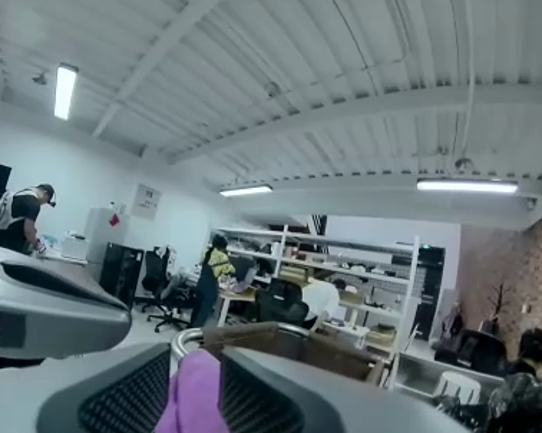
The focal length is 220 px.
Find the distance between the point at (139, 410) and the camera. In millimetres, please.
57 mm
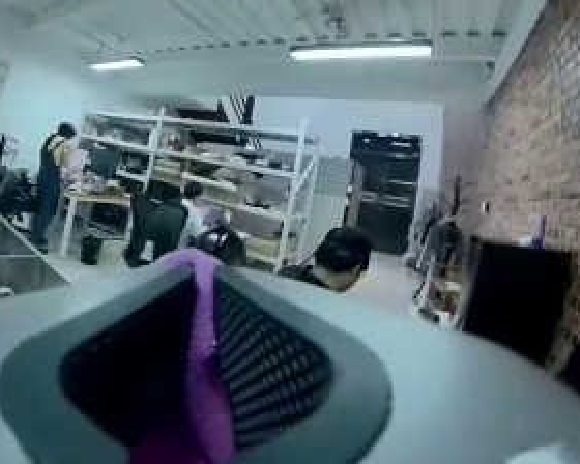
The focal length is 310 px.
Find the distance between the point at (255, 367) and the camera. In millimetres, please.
105 mm
